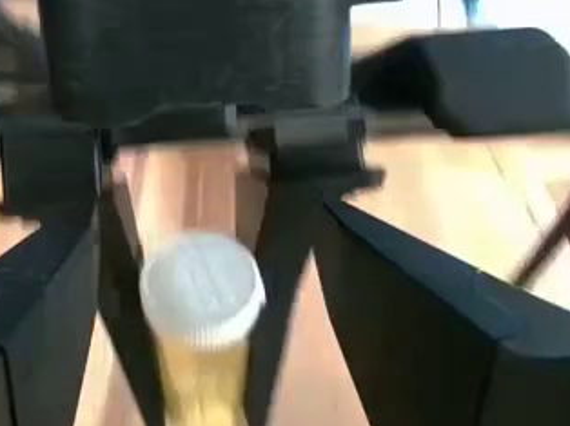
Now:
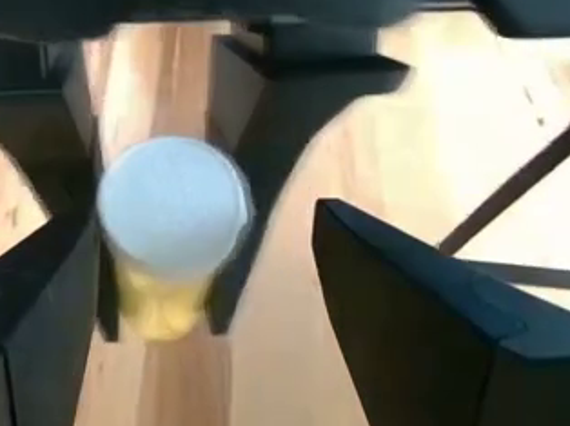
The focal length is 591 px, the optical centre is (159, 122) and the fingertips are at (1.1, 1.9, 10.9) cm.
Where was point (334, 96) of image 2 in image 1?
[325, 196]
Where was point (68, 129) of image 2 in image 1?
[116, 231]
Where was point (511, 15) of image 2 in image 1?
[452, 116]
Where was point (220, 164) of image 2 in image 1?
[237, 247]
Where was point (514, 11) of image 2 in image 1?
[454, 112]
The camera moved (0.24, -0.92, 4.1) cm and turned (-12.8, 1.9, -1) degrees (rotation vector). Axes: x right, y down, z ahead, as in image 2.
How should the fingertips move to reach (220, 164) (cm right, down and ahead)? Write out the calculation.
In image 1: (237, 247)
Lens distortion: small
With the camera's turn undone = (237, 247) rotated by (12.8, -1.9, 1) degrees = (215, 114)
Shift in y = 114 - 164 = -50 px
Pixels from centre = 114 - 122 = -8 px
Depth = (focal length × move down - pixels from centre × move ahead) / shift = (591 × (-0.92) - (-8) × 4.1) / (-50) = (-543.72 - (-32.8)) / (-50) = -510.92 / (-50) = 10.2 cm
Right of the camera = (x - centre x) × depth / focal length = (220 - 159) × 10.2 / 591 = 1.1 cm
Down from the camera = (y - centre y) × depth / focal length = (164 - 122) × 10.2 / 591 = 0.7 cm
From the fingertips = (right, down, depth) - fingertips = (1.1, 0.7, 10.2) - (1.1, 1.9, 10.9) = (0.0, -1.2, -0.7) cm
Between the fingers? maybe
